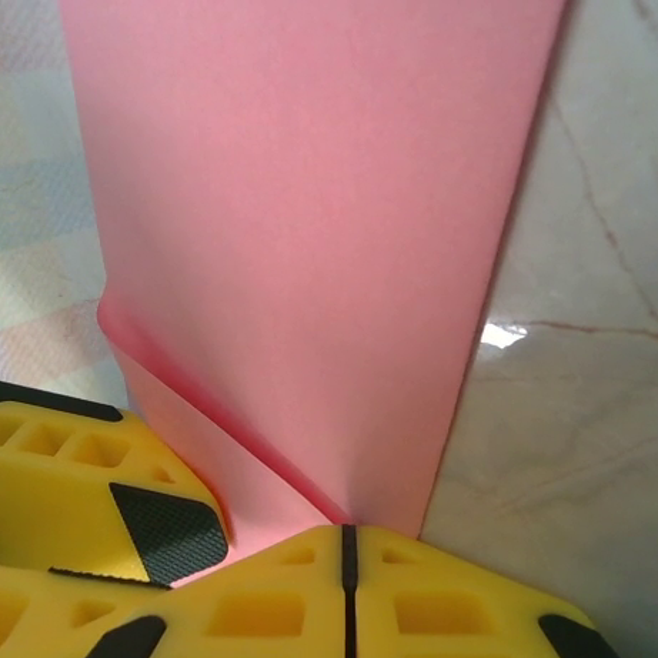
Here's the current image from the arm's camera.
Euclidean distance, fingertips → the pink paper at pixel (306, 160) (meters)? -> It measures 0.063 meters.
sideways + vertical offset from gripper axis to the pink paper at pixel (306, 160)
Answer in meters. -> You'd move 0.006 meters to the left and 0.062 meters up.
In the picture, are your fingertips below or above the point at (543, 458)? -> The fingertips appear below the point at (543, 458) in the picture.
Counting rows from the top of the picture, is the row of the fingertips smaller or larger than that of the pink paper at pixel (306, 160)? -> The row number is larger for the fingertips.
